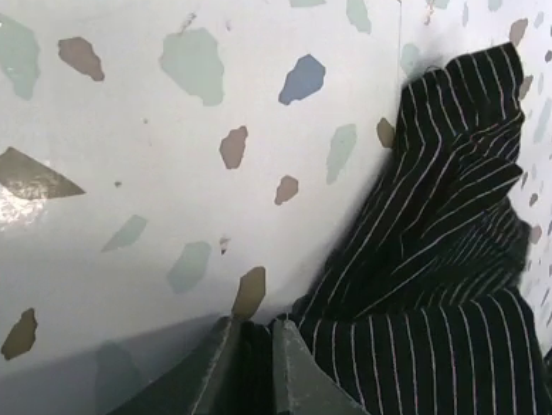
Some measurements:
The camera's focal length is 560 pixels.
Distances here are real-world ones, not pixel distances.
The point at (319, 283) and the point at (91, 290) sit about 8 centimeters from each other.
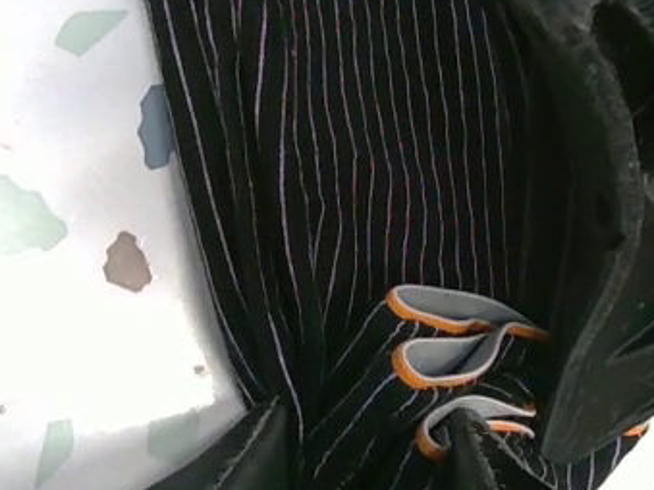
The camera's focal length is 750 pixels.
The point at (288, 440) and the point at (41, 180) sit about 6 centimeters from each other.
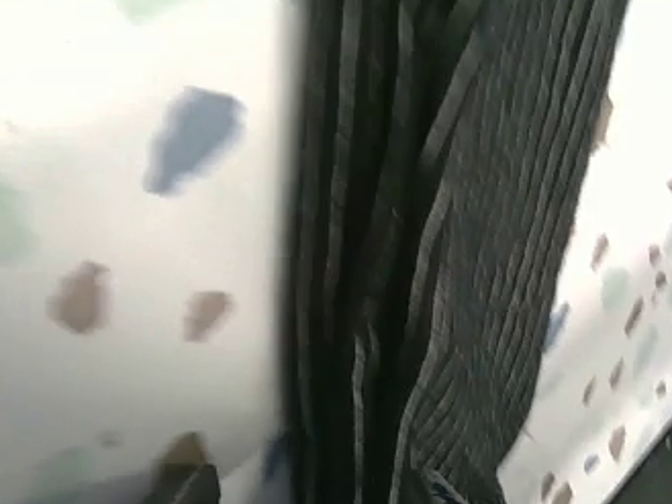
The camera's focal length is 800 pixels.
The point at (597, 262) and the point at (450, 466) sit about 9 centimeters from each other.
